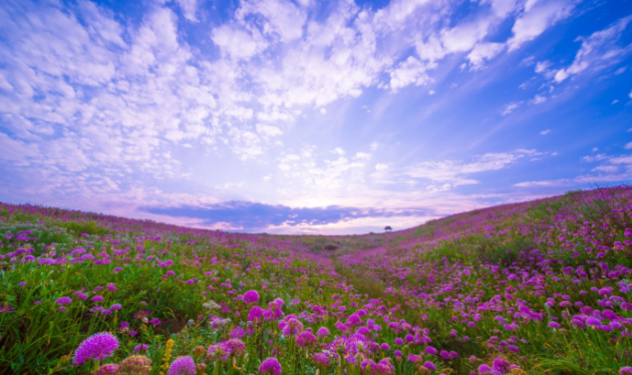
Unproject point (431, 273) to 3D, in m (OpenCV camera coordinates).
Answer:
(4.73, 3.54, 10.24)

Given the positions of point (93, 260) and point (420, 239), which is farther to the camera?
point (420, 239)

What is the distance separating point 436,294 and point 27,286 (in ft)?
29.1

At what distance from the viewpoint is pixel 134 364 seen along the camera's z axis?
1572mm

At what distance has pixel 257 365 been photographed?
104 inches

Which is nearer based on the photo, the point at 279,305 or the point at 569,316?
the point at 279,305

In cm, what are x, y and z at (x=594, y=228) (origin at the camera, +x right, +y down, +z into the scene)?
(834, 124, 747)

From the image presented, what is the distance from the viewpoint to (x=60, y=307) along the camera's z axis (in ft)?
9.51

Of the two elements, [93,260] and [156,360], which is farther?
[93,260]

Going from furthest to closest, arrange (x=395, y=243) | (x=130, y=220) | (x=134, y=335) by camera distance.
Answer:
(x=395, y=243), (x=130, y=220), (x=134, y=335)

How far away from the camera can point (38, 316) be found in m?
2.74

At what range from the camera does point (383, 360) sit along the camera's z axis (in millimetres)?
2453

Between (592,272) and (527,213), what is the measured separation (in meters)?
9.13

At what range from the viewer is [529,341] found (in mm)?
4078

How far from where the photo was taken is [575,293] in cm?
526

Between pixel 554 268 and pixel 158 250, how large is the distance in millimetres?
11366

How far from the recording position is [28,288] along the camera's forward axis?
322 centimetres

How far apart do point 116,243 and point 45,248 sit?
173cm

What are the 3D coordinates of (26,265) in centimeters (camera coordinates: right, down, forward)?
(-450, 122, 388)

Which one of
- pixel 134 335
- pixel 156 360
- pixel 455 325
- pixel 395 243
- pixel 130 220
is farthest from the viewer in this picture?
pixel 395 243

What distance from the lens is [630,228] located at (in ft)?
20.9

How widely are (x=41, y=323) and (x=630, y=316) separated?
7.77 m

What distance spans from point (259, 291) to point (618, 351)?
6144 millimetres
